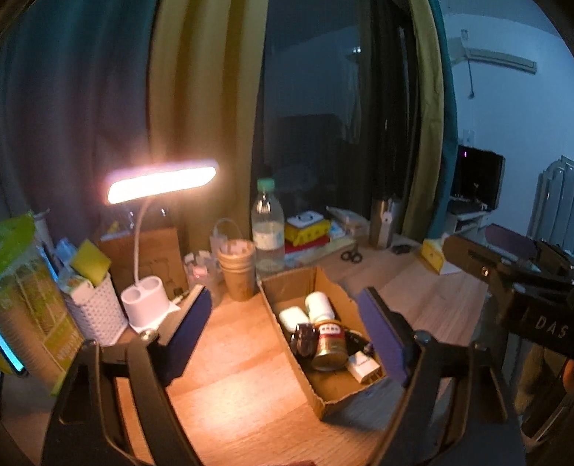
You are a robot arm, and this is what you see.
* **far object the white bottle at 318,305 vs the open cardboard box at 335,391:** The white bottle
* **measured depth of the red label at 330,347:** 27.7 cm
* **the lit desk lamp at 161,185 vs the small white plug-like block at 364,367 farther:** The small white plug-like block
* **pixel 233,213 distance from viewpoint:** 56.1 cm
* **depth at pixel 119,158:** 34.5 cm
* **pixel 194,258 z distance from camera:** 41.1 cm
